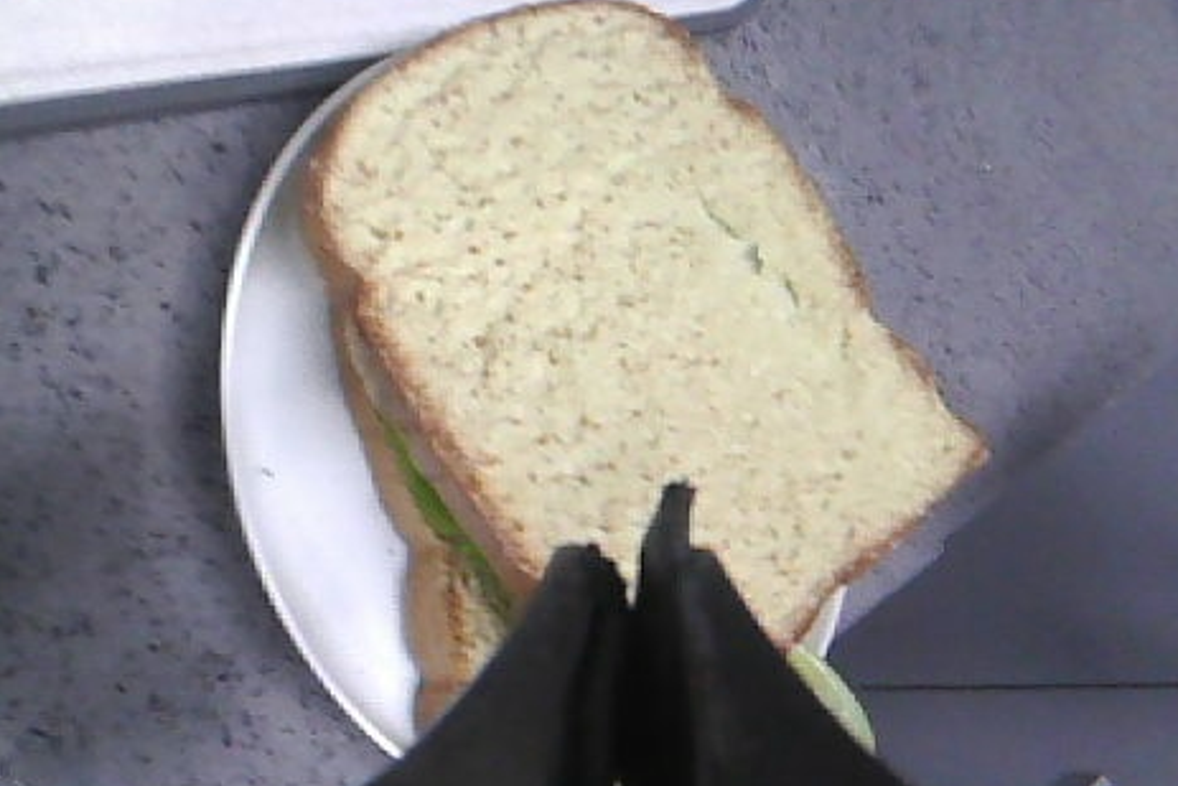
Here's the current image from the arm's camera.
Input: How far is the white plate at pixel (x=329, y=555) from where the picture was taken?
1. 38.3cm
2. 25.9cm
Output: 2
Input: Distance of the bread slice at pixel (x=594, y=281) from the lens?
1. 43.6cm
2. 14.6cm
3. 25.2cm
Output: 3
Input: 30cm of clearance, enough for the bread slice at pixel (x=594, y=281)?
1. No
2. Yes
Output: 2
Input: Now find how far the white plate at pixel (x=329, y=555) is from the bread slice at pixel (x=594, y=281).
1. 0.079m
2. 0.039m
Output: 1
